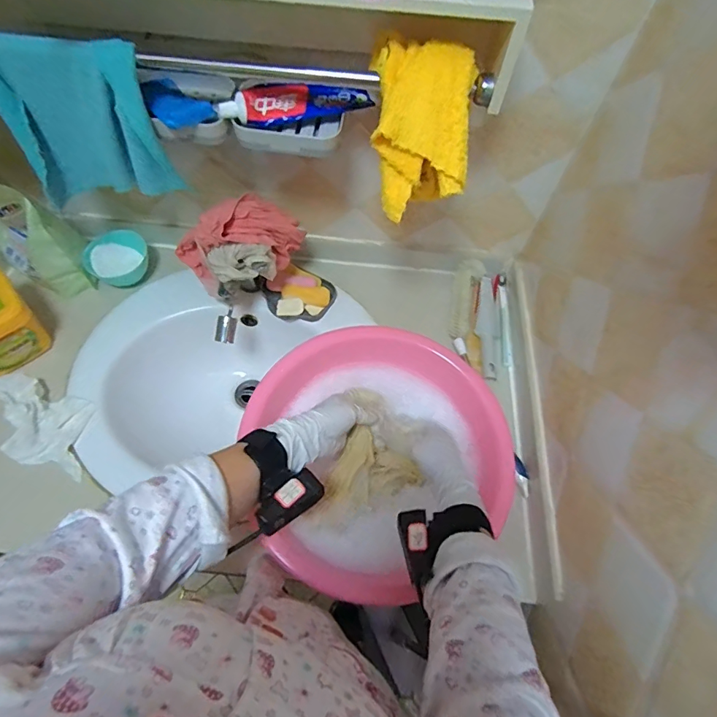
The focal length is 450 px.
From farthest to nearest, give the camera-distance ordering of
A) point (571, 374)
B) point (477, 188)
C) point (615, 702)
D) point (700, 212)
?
point (477, 188) → point (571, 374) → point (615, 702) → point (700, 212)

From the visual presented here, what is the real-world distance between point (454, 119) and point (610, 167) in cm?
22.6

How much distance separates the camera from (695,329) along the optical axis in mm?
365

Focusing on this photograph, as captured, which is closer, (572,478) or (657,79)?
(657,79)

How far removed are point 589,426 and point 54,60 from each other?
70.1 centimetres

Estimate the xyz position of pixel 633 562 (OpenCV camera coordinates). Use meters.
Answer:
(0.255, 0.190, 0.421)

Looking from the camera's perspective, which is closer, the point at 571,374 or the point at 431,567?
the point at 431,567

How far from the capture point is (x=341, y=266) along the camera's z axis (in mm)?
839

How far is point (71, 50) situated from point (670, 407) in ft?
2.198

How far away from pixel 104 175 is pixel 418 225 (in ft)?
1.540

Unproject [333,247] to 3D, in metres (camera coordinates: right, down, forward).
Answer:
(-0.045, -0.199, 0.812)

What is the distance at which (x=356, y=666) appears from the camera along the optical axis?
39.3 centimetres

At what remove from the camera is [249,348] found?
818 mm

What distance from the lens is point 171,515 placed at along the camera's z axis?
0.368m

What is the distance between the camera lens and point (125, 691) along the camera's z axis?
22.3cm

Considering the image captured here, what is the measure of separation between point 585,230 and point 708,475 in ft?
1.115

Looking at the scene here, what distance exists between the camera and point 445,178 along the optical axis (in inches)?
17.76

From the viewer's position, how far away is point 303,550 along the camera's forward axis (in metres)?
0.553

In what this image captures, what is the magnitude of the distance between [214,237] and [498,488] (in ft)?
1.633

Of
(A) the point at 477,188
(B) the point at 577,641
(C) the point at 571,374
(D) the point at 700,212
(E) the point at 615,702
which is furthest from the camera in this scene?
(A) the point at 477,188

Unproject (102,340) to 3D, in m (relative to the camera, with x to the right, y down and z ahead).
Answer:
(-0.412, -0.029, 0.730)

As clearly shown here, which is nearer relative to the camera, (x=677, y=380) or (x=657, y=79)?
(x=677, y=380)

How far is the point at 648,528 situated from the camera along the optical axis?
405mm
